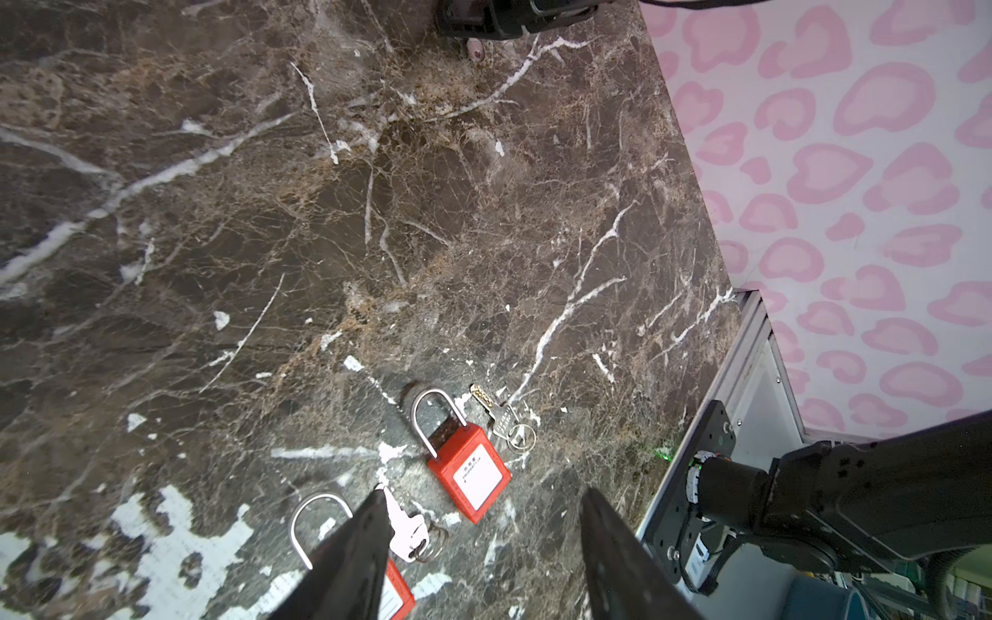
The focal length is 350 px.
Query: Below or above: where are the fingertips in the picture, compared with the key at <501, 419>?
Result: Below
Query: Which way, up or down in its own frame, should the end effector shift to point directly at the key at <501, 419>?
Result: Down
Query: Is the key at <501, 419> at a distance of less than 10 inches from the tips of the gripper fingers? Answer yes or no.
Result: Yes
